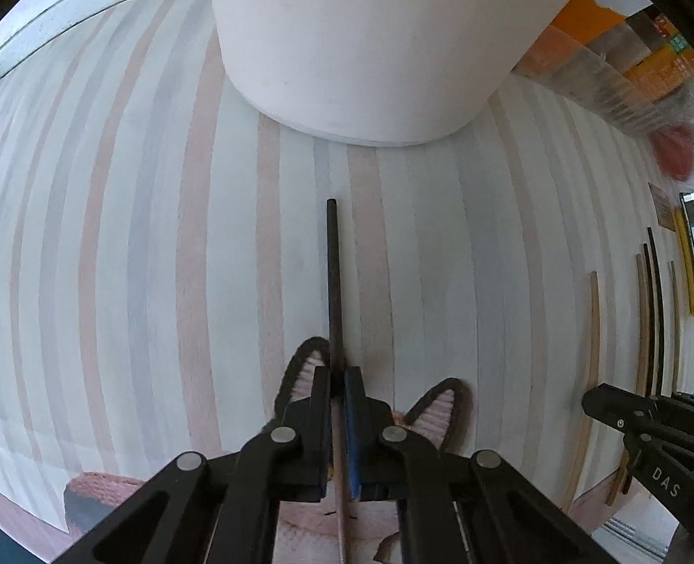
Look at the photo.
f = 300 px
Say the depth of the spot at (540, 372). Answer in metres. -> 0.147 metres.
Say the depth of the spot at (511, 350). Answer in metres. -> 0.145 metres.
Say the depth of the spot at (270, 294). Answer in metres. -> 0.130 metres.
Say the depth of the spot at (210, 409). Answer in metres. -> 0.120 metres.
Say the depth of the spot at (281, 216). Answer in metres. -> 0.135 metres.
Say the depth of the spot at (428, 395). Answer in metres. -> 0.135 metres.
